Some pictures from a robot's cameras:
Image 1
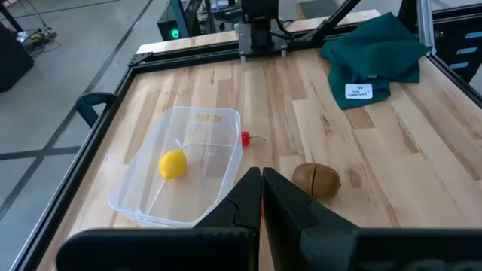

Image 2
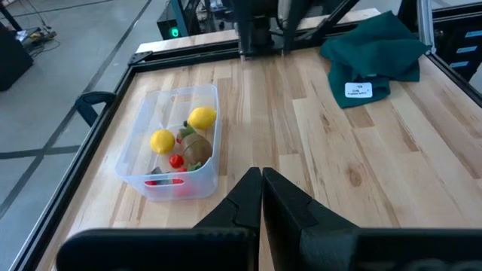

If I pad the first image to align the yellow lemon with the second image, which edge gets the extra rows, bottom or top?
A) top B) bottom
B
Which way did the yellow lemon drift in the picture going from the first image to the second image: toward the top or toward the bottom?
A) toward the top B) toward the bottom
A
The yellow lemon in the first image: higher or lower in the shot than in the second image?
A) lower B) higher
A
